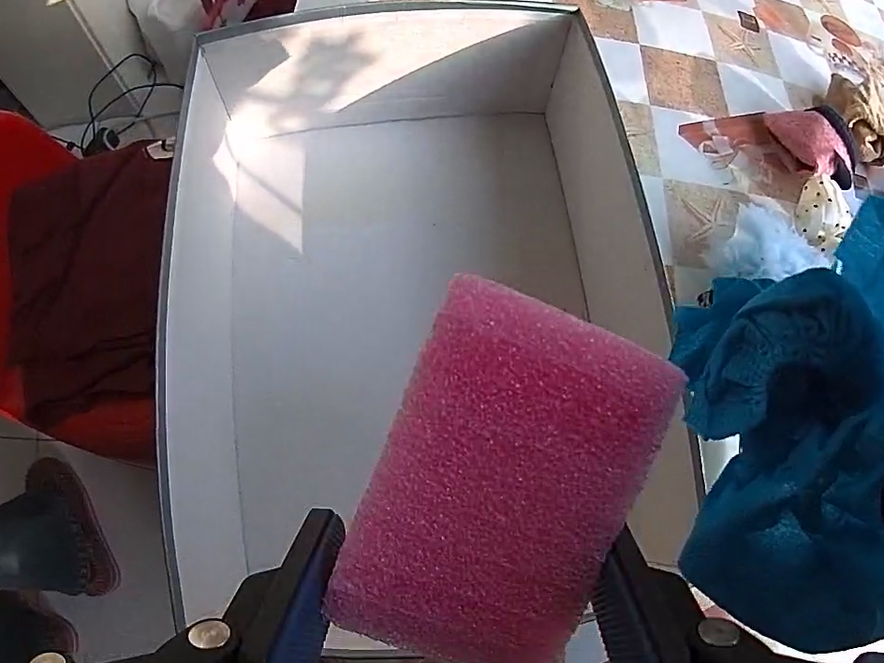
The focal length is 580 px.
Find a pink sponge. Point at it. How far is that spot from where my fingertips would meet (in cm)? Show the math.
Where the fingertips would meet: at (461, 527), depth ≈ 13.1 cm
Pink sponge: at (504, 496), depth ≈ 9.9 cm
Forward = object depth − fingertip depth = 9.9 − 13.1 = -3.2 cm
Right of the fingertips ≈ 0.7 cm
Down from the fingertips ≈ -1.4 cm
Straight-line distance = √(forward² + right² + down²) = √((-3.2)² + 0.7² + (-1.4)²) = 3.6 cm
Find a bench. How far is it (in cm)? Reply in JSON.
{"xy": [712, 2], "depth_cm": 39.1}
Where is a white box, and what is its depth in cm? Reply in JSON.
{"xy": [384, 264], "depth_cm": 31.6}
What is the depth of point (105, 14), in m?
0.742
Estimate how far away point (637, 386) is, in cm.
10.0
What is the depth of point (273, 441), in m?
0.290
